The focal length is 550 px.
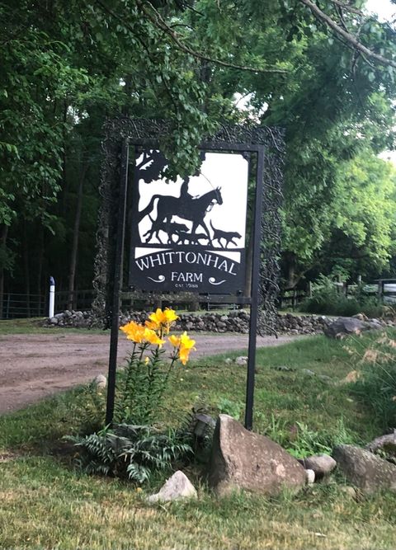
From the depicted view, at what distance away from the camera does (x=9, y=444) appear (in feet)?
14.3

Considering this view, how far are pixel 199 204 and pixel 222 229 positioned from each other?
0.29 m

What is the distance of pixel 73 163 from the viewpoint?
2622cm

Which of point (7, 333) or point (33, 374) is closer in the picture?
point (33, 374)

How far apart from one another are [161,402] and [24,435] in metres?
1.20

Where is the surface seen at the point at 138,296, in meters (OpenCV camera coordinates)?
(-0.49, 0.18, 4.52)

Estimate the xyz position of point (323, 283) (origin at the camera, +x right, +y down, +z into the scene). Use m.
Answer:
(6.30, 0.41, 27.48)

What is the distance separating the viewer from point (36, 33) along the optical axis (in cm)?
704

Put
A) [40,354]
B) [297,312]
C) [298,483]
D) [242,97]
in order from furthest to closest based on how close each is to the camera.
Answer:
[297,312] > [242,97] > [40,354] > [298,483]

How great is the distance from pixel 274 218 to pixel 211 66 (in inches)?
299

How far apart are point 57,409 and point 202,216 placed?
7.60 ft

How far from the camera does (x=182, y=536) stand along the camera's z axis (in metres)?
2.81

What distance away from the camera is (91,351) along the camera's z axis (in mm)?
10195

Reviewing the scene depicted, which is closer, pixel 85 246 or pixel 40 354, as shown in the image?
pixel 40 354

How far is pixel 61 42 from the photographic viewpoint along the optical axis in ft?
24.4

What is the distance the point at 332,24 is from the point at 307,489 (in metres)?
3.47

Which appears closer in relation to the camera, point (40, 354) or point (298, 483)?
point (298, 483)

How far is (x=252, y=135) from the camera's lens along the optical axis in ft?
15.9

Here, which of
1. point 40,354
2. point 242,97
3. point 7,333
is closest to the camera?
point 40,354

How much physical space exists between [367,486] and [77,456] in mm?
2117

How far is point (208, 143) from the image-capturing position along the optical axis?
4.66 meters

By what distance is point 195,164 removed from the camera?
429 centimetres

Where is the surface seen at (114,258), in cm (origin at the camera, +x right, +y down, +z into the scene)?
(-71, -14, 463)
